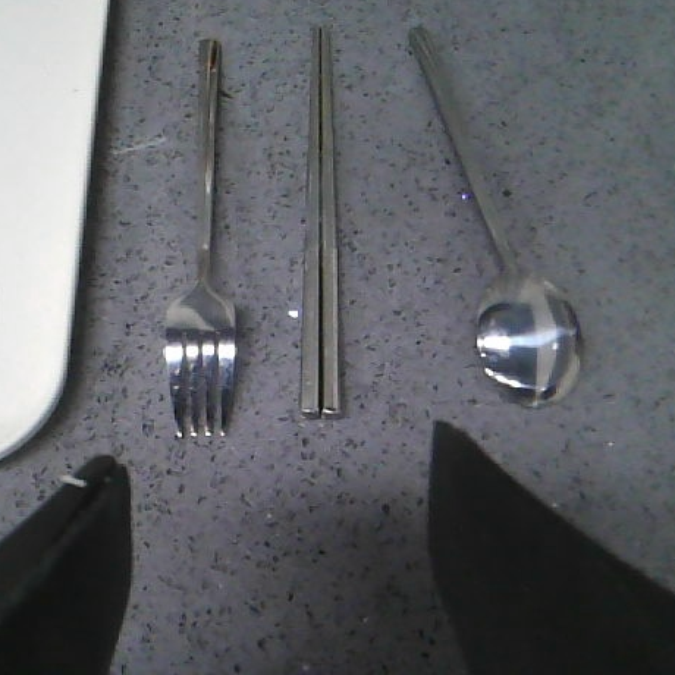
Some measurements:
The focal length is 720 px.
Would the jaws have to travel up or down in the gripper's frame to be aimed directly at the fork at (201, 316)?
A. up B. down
B.
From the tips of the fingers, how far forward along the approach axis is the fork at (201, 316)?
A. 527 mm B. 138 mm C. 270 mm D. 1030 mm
B.
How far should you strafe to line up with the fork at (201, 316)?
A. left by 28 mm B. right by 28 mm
A.
